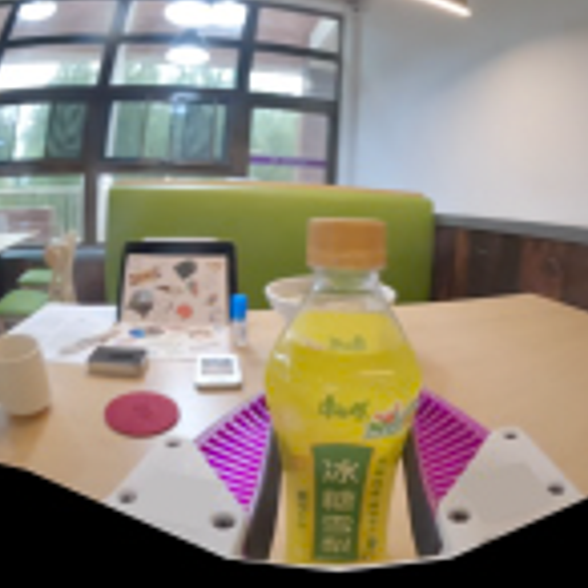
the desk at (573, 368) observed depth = 17 inches
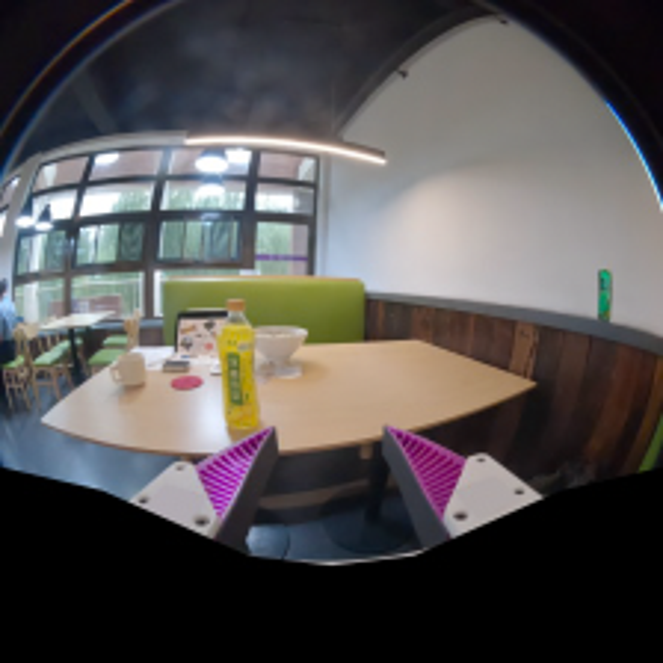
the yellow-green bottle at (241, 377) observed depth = 16 inches
